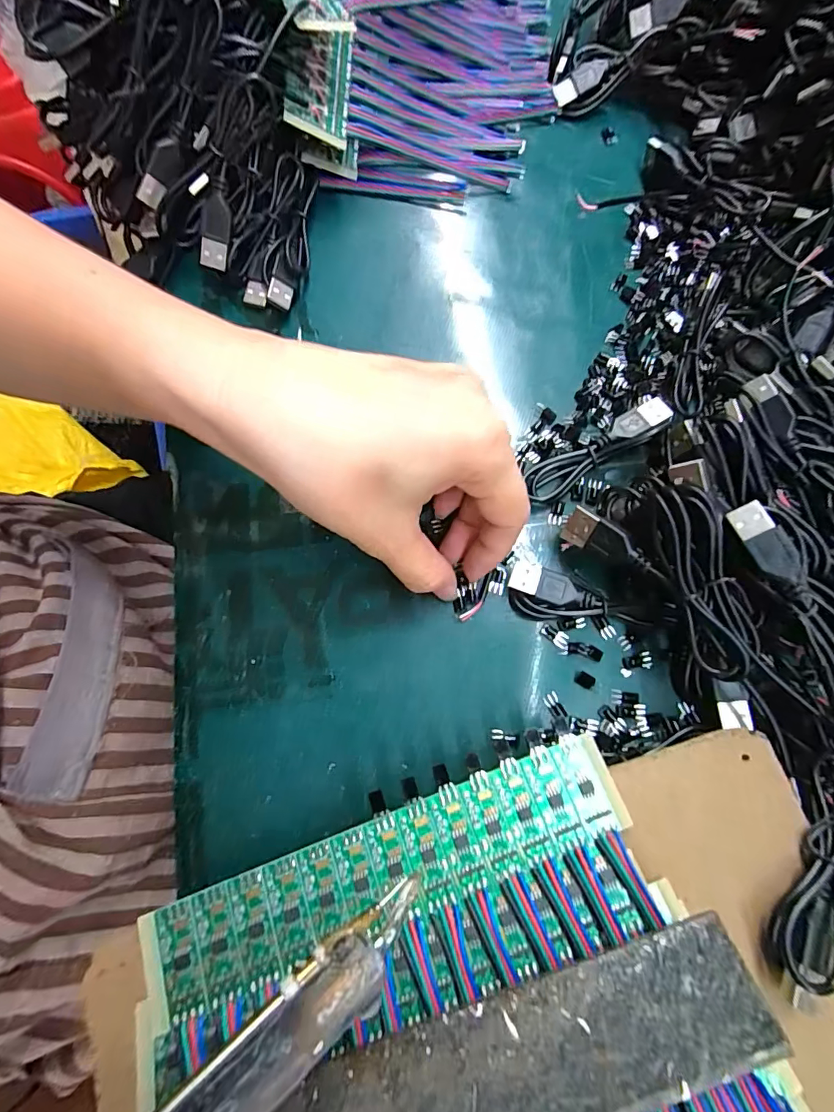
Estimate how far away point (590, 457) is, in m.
0.227
